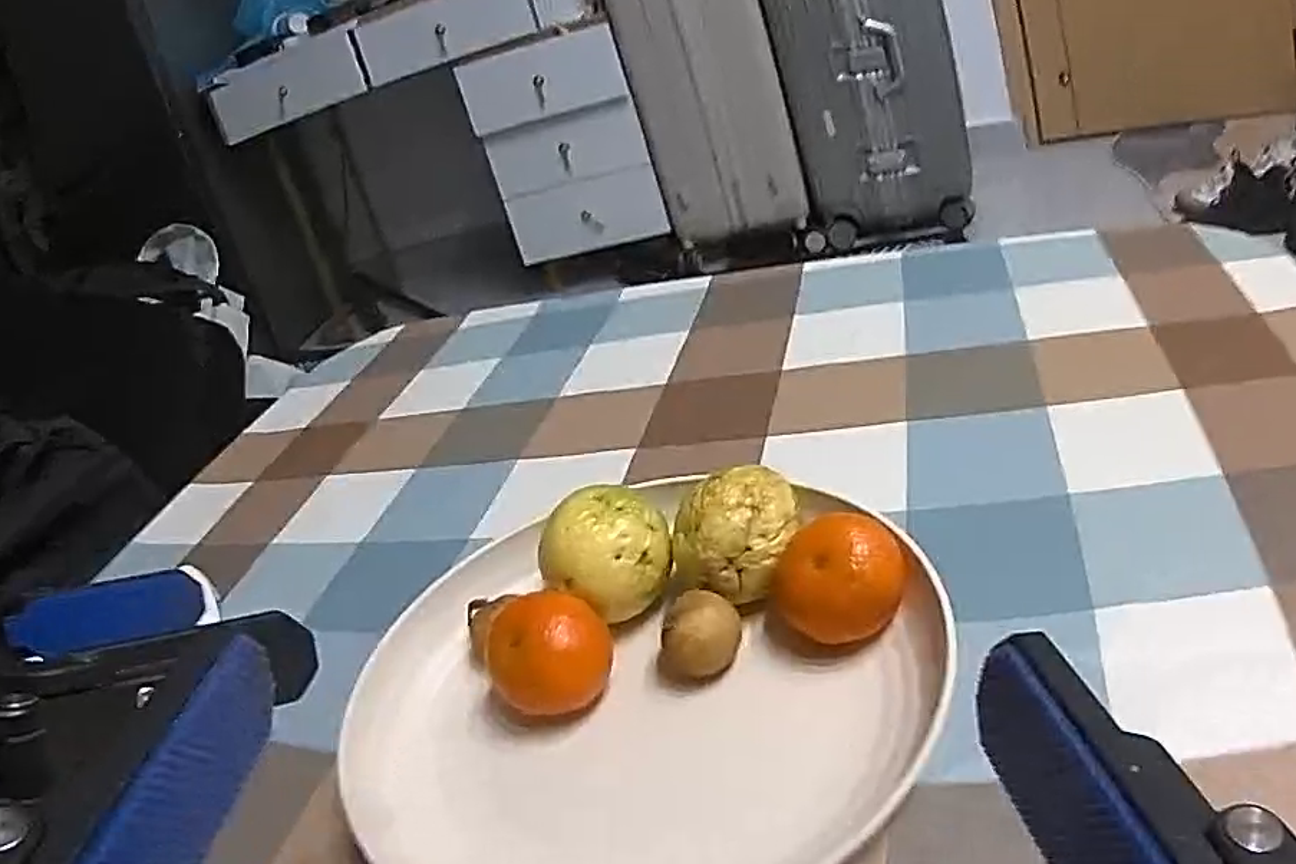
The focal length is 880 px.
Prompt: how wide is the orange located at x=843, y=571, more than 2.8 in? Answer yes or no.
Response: No.

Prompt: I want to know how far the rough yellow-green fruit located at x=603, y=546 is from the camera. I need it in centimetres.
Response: About 31.0 cm.

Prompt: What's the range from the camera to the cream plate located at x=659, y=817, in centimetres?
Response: 24.8 cm from the camera.

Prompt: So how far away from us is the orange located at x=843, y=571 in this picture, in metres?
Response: 0.272 m or so.

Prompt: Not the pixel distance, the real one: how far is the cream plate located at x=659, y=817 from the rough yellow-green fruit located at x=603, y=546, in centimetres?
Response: 9.9 cm

